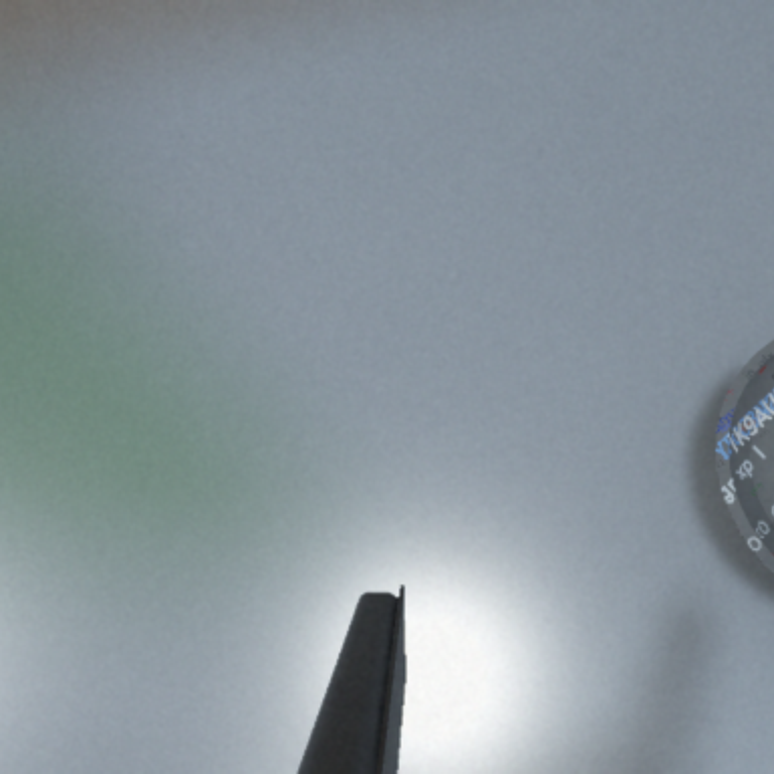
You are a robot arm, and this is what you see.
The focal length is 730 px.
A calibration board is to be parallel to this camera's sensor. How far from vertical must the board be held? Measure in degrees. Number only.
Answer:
73
